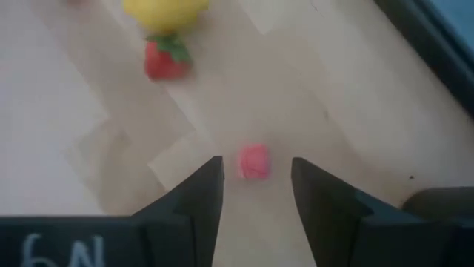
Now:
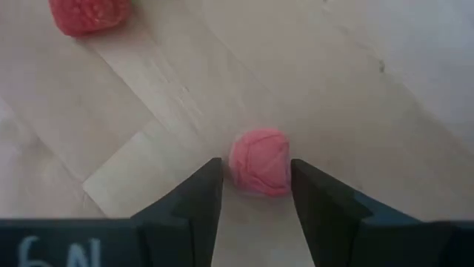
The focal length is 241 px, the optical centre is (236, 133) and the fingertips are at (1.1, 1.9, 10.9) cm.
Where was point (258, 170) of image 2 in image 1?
[253, 166]
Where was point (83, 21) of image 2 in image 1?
[160, 71]
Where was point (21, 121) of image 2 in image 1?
[116, 122]
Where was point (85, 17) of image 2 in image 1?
[162, 69]
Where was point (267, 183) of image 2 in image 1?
[258, 172]
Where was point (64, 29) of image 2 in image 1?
[149, 74]
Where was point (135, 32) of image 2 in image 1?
[189, 79]
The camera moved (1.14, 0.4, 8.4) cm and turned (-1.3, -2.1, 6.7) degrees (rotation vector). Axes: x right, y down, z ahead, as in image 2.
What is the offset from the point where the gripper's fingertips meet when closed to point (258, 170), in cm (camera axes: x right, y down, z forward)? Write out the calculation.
In image 1: (253, 166)
Lens distortion: small, but the shift is too small to rely on once the turn is undone
Estimated depth ≈ 10.5 cm
Right of the camera = (x - centre x) × depth / focal length = (258 - 236) × 10.5 / 241 = 1.0 cm
Down from the camera = (y - centre y) × depth / focal length = (170 - 133) × 10.5 / 241 = 1.6 cm
From the fingertips = (right, down, depth) - fingertips = (1.0, 1.6, 10.5) - (1.1, 1.9, 10.9) = (-0.1, -0.3, -0.4) cm
Between the fingers? yes
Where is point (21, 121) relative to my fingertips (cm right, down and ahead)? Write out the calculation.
In image 1: (116, 122)
Lens distortion: small
Corrected for the turn = (116, 122) rotated by (1.3, 2.1, -6.7) degrees = (126, 130)
Parallax in x = 126 - 21 = 105 px
Pixels from centre = 126 - 236 = -110 px
Depth = (focal length × move right - pixels from centre × move ahead) / parallax = (241 × 1.14 - (-110) × 8.4) / 105 = (274.74 - (-924)) / 105 = 1198.74 / 105 = 11.4 cm
Right of the camera = (x - centre x) × depth / focal length = (21 - 236) × 11.4 / 241 = -10.2 cm
Down from the camera = (y - centre y) × depth / focal length = (121 - 133) × 11.4 / 241 = -0.6 cm
From the fingertips = (right, down, depth) - fingertips = (-10.2, -0.6, 11.4) - (1.1, 1.9, 10.9) = (-11.3, -2.5, 0.5) cm
Between the fingers? no
